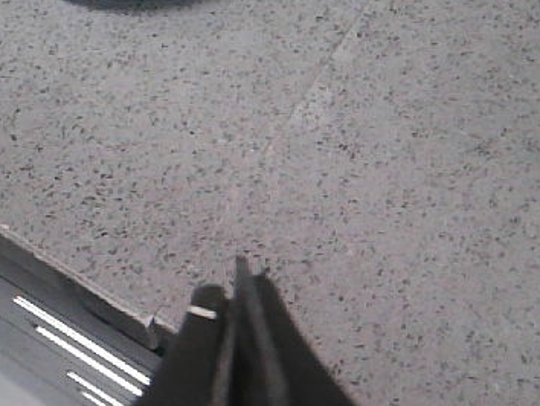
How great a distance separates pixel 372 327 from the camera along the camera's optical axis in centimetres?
30.9

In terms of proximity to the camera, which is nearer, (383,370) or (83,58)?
(383,370)

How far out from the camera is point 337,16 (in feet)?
1.238

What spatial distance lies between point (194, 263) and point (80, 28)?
0.137 m

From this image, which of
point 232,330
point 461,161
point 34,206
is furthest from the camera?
point 461,161

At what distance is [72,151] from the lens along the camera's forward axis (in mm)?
333

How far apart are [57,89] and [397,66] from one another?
16.4 centimetres

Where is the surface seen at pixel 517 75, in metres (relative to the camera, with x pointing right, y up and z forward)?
(0.119, 0.062, 0.368)

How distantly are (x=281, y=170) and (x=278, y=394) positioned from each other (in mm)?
256

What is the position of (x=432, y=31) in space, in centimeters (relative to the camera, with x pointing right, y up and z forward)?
(8.1, 8.6, 37.7)

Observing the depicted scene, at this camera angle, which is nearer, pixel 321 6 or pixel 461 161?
pixel 461 161

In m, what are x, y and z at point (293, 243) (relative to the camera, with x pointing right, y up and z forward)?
(0.010, -0.017, 0.322)

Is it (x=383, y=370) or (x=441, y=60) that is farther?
(x=441, y=60)

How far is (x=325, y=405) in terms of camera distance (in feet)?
0.268

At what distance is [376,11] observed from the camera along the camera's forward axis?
0.380 meters

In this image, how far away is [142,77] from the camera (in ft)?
1.160

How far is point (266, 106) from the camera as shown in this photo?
0.351 metres

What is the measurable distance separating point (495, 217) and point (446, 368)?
71 millimetres

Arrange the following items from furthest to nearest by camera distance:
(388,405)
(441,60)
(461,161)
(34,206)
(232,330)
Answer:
1. (441,60)
2. (461,161)
3. (34,206)
4. (388,405)
5. (232,330)

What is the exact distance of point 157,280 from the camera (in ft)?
1.020

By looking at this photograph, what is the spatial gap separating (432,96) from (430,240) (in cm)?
7.4

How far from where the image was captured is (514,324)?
315 millimetres

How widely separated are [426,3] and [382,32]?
0.031 m
